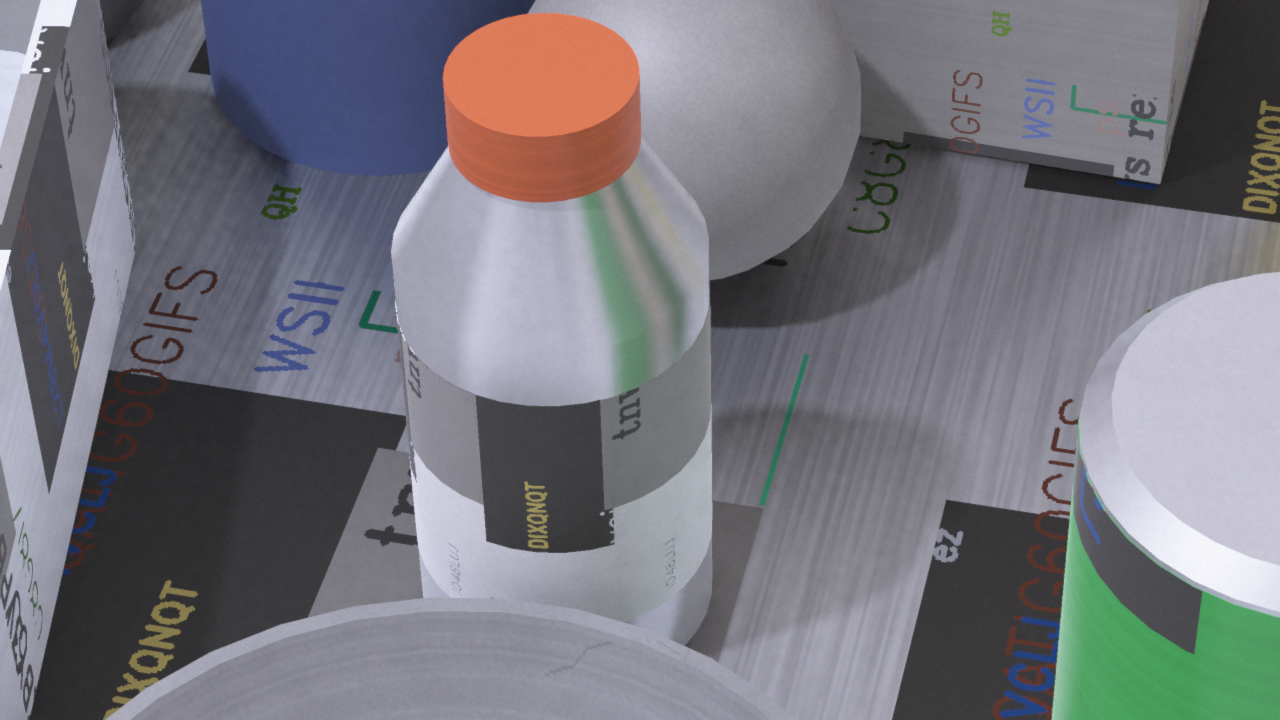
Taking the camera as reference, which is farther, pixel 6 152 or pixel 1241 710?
pixel 6 152

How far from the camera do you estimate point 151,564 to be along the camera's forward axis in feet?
2.05

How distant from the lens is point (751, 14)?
24.96 inches

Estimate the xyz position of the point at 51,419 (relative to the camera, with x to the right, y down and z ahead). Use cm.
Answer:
(-10.2, 1.0, 61.3)

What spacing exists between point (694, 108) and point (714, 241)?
0.089 feet

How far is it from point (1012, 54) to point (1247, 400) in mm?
216

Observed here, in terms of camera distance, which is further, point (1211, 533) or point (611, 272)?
point (611, 272)

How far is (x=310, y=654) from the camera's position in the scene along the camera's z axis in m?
0.57

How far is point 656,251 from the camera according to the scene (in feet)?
1.81

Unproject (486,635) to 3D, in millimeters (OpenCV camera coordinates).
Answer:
(-25, 45, 573)

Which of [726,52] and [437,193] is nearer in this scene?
[437,193]

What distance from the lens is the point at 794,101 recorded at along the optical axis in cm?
63.5

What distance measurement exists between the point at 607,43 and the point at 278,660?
0.370 ft

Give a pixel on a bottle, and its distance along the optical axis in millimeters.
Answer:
(557, 339), 546 millimeters

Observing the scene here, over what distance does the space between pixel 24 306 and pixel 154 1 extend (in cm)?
16.6

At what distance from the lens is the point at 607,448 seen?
0.56m

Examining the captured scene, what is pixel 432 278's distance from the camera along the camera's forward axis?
21.74 inches

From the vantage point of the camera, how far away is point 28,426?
59.5 centimetres
